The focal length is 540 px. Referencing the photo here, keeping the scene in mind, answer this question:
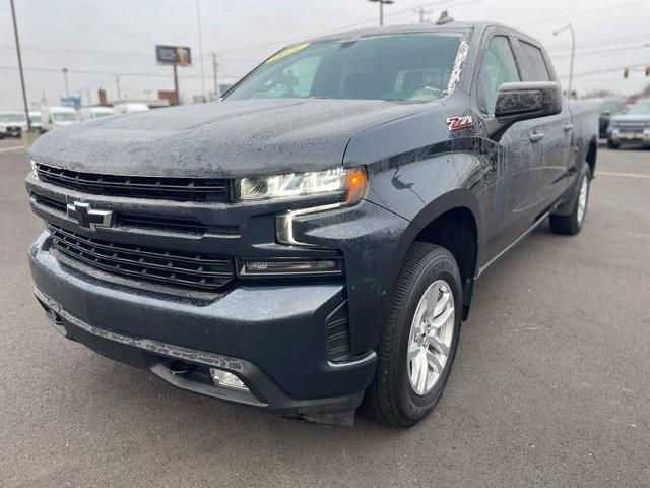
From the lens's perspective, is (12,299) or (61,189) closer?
(61,189)

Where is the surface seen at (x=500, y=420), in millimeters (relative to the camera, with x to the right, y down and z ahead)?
(811, 815, 2494)

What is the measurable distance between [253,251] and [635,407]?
2040 mm

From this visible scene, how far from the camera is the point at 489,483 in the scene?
2.09 meters

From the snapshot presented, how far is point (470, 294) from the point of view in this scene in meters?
2.88

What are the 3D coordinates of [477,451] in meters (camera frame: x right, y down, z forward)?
(0.64, 0.88, 2.27)

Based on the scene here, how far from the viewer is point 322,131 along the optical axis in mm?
1945

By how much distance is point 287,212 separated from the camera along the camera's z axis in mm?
1820

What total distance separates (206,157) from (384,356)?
100 cm

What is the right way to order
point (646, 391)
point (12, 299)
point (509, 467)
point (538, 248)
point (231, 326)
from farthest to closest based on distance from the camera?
point (538, 248) > point (12, 299) > point (646, 391) > point (509, 467) > point (231, 326)

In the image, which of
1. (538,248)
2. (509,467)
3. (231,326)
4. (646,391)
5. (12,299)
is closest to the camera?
(231,326)

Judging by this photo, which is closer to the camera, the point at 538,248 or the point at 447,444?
the point at 447,444

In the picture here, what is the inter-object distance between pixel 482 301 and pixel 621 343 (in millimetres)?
969

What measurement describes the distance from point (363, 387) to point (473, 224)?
112 centimetres

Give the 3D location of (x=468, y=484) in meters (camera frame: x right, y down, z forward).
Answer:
(0.56, 0.93, 2.09)

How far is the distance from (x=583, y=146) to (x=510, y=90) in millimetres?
3007

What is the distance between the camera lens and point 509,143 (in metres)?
3.03

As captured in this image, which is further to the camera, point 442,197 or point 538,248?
point 538,248

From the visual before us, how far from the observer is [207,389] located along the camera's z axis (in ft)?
6.53

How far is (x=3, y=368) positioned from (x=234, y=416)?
142 centimetres

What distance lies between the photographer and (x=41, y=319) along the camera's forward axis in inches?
143

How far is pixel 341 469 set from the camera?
2.20 meters

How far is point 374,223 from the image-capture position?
6.24ft
